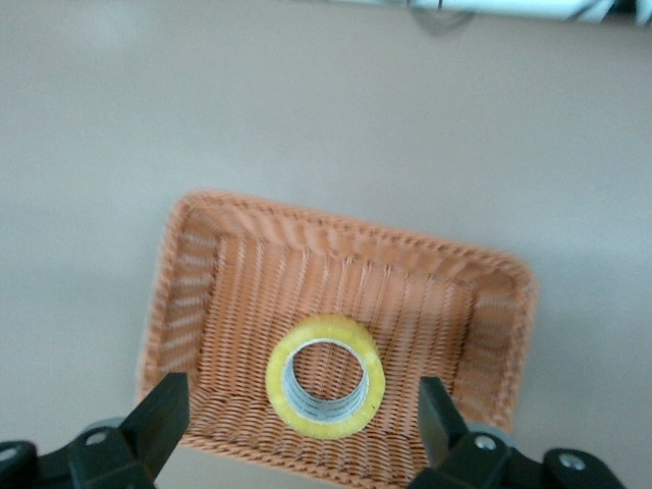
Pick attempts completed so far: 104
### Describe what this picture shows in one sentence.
A roll of yellow tape sits in a woven brown basket on a pale surface, with two black gripper fingers at the bottom of the view.

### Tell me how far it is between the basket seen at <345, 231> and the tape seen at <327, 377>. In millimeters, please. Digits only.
169

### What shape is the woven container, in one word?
Rectangular

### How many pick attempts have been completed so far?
104 pick attempts

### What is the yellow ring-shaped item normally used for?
Sticking or sealing things

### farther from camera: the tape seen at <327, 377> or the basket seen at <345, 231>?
tape

